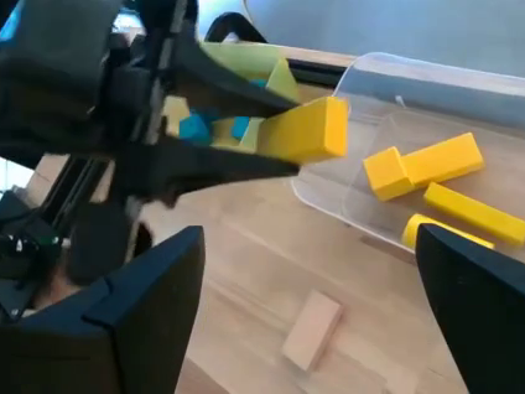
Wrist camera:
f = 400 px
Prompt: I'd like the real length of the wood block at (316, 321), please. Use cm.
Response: 6.1 cm.

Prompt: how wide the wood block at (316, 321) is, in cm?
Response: 3.1 cm.

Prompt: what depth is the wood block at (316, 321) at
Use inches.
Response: 13.6 in.

